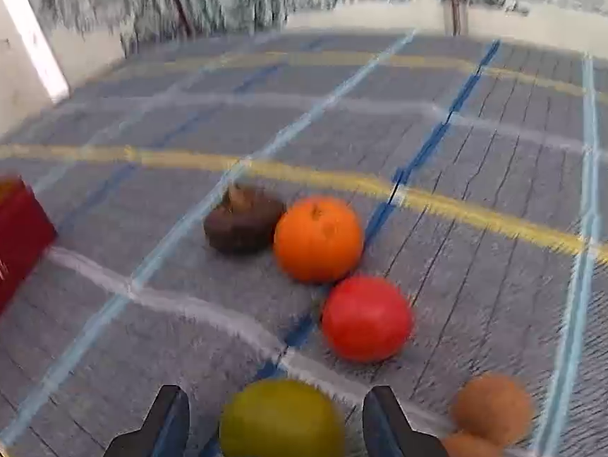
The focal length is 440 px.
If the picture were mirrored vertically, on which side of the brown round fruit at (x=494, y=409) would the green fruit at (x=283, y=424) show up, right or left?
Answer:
left
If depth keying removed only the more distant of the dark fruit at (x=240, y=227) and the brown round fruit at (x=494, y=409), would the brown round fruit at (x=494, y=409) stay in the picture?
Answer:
yes
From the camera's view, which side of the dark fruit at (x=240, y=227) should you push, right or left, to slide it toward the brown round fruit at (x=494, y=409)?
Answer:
left
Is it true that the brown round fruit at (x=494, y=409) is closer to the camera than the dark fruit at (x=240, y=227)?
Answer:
yes
